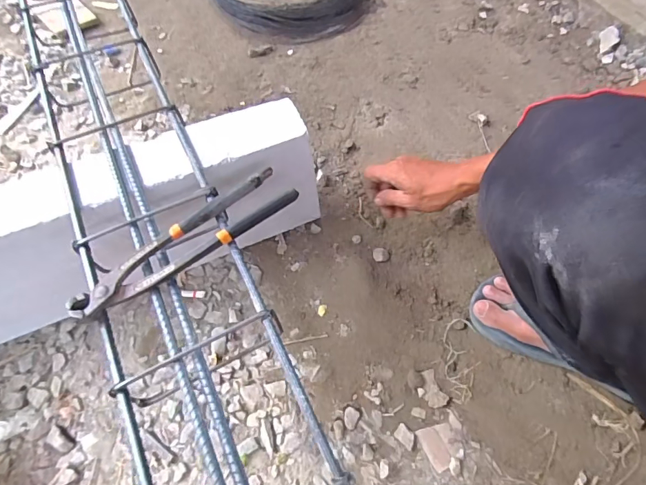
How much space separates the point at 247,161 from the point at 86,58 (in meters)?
0.296

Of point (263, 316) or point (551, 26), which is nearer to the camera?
point (263, 316)

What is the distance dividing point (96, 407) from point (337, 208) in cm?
42.2

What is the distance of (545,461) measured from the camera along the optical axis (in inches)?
19.43

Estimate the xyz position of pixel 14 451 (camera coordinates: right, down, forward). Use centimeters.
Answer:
(-37.1, 25.1, 59.3)

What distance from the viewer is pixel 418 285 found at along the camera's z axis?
62.0cm

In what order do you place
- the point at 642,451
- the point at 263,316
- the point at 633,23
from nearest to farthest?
the point at 263,316 < the point at 642,451 < the point at 633,23

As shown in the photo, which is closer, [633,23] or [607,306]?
[607,306]

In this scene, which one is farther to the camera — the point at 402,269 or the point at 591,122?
the point at 402,269

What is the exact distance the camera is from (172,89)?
0.891 meters

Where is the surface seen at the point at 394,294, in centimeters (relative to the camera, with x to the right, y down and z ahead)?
(10.8, 7.4, 61.3)

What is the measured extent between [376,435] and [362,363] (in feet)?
0.283

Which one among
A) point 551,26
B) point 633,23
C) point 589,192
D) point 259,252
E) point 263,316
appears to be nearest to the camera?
point 589,192

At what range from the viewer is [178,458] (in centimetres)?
55.9

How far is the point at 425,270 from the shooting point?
0.629 m

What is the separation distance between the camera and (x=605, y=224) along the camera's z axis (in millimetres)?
169

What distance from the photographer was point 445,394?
54.3 cm

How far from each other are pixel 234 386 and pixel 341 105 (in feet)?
1.764

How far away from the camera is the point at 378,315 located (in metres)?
0.590

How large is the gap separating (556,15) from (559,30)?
0.146 feet

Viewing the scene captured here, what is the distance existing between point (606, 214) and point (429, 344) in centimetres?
43.7

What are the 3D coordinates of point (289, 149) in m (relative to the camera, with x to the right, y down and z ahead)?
(-0.040, -0.120, 0.533)

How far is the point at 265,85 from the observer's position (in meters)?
0.863
